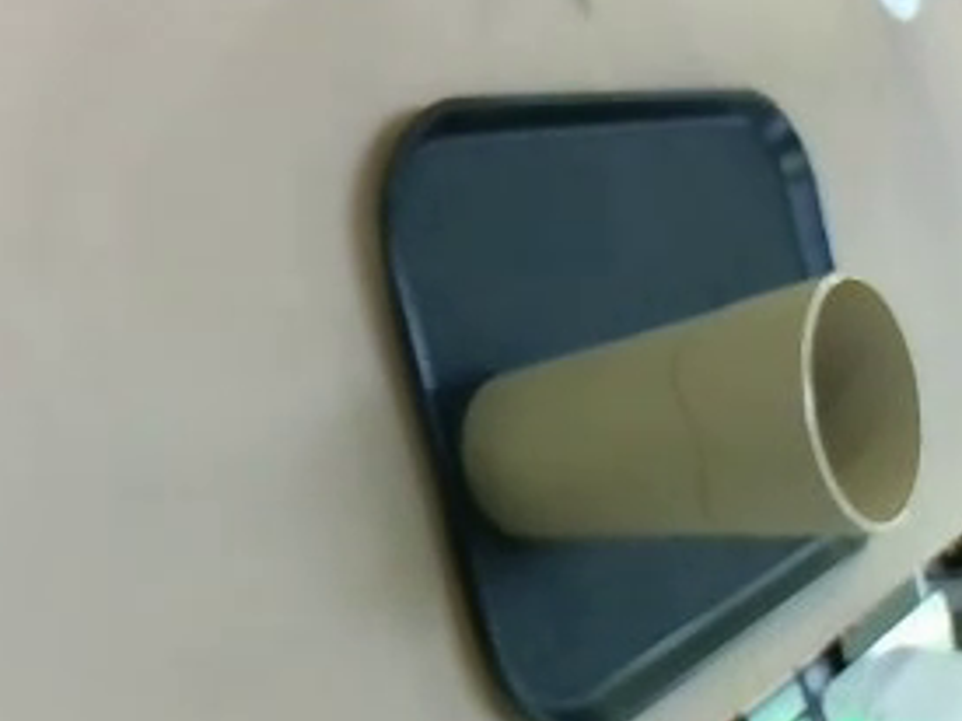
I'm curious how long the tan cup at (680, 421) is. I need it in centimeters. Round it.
approx. 17 cm
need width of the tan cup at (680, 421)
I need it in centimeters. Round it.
approx. 7 cm
